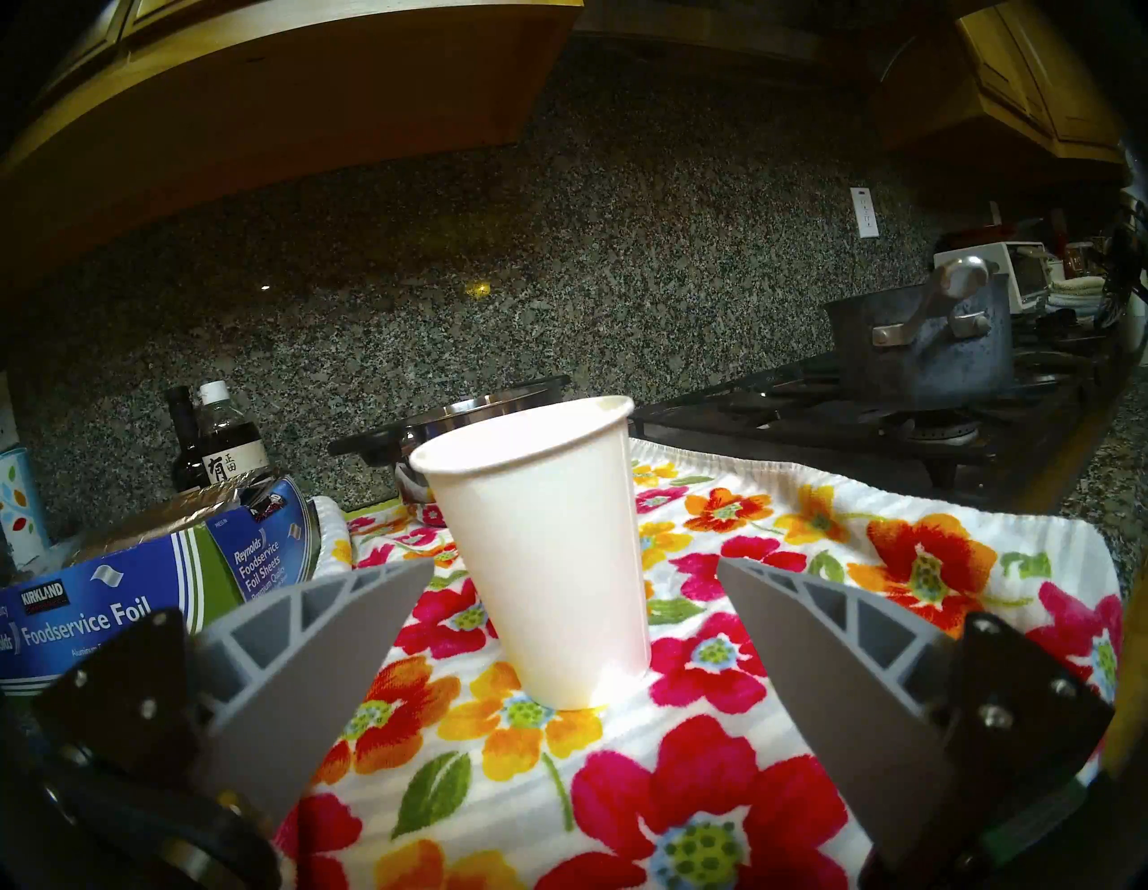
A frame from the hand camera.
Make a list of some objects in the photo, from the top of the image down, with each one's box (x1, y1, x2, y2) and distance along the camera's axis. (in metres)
1. white wall outlet: [850, 188, 879, 238]; 0.859 m
2. dark metal pot: [824, 257, 1013, 409]; 0.275 m
3. black gas stove: [632, 318, 1116, 510]; 0.225 m
4. dark metal pot: [328, 375, 570, 527]; 0.355 m
5. soy sauce bottle: [199, 380, 269, 483]; 0.432 m
6. dark glass bottle: [165, 386, 209, 493]; 0.441 m
7. white paper cup: [410, 396, 650, 710]; 0.131 m
8. floral cloth: [277, 441, 1122, 890]; 0.141 m

